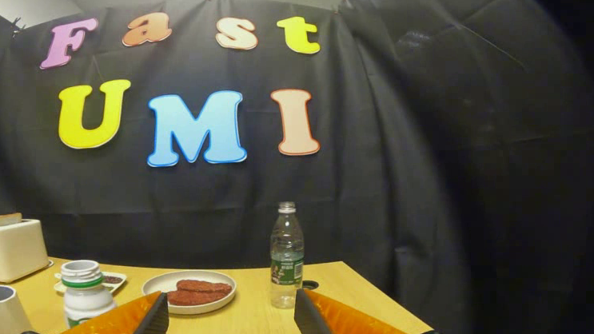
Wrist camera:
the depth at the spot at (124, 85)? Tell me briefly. 757 mm.
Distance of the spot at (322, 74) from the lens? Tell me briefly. Somewhere near 980 mm.
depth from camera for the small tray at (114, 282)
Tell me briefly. 407 mm, roughly.
